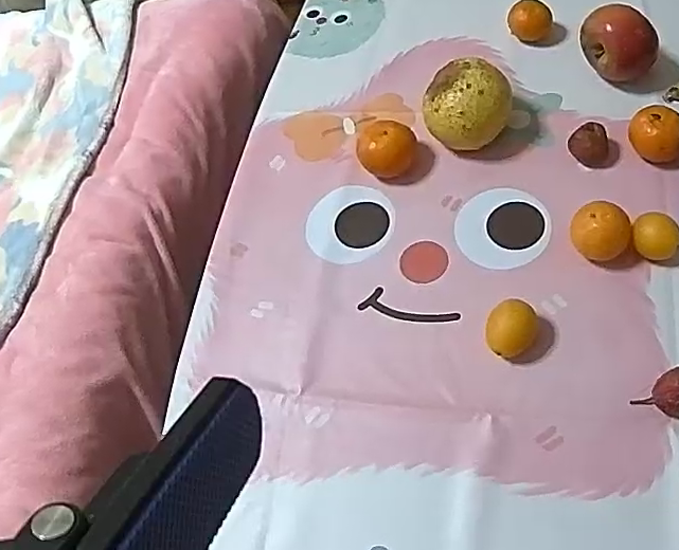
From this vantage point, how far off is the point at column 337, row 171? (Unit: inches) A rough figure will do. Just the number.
20
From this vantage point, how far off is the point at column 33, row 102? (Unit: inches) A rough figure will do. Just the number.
34
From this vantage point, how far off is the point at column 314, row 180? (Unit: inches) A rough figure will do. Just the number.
20
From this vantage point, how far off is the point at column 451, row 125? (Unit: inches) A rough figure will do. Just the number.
18
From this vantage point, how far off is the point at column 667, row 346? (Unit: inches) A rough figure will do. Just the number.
15
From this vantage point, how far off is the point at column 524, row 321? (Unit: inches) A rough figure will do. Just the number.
15
